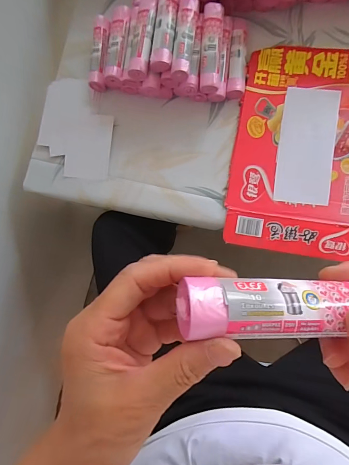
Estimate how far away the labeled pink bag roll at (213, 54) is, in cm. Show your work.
Endpoints: (214, 2), (208, 94)
Actual size: about 13.6 cm
Apparent size = sqrt((214 - 208)^2 + (94 - 2)^2) = 92 px
Focal length: about 300 px
Distance from the camera = focal length * actual size / apparent size = 300 * 13.6 / 92 = 44.3 cm
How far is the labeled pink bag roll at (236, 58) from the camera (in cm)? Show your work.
Endpoints: (241, 19), (234, 99)
Actual size: about 12.5 cm
Apparent size = sqrt((241 - 234)^2 + (99 - 19)^2) = 80 px
Distance from the camera = focal length * actual size / apparent size = 300 * 12.5 / 80 = 46.9 cm
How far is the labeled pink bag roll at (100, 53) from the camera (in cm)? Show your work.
Endpoints: (101, 15), (96, 91)
Actual size: about 12.6 cm
Apparent size = sqrt((101 - 96)^2 + (91 - 15)^2) = 76 px
Distance from the camera = focal length * actual size / apparent size = 300 * 12.6 / 76 = 49.7 cm
